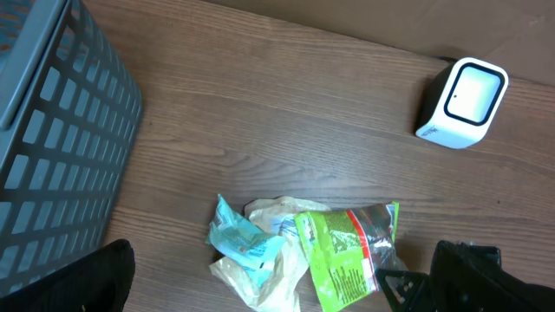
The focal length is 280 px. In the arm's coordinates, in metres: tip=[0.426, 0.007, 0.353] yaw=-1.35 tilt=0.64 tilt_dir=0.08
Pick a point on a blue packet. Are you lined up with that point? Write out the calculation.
Blue packet: at (251, 246)
Where the gripper would land, going straight down: (254, 218)
Gap right in the image ≈ -0.004 m
Gap up in the image ≈ -0.035 m
Image right, in the arm's axes = (cos(yaw), sin(yaw)) = (cos(-1.35), sin(-1.35)) = (0.219, -0.976)
Image up, in the arm's axes = (-sin(yaw), cos(yaw)) = (0.976, 0.219)
Move = gap right * image right + gap up * image up = -0.004 * (0.219, -0.976) + (-0.035) * (0.976, 0.219) = (-0.035, -0.004) m
Target = tip + move = (0.426, 0.007) + (-0.035, -0.004) = (0.391, 0.003) m
Distance to move = sqrt((-0.035)^2 + (-0.004)^2) = 0.035 m
Lined up (within 0.02 m)? 0.035 >= 0.02, so no
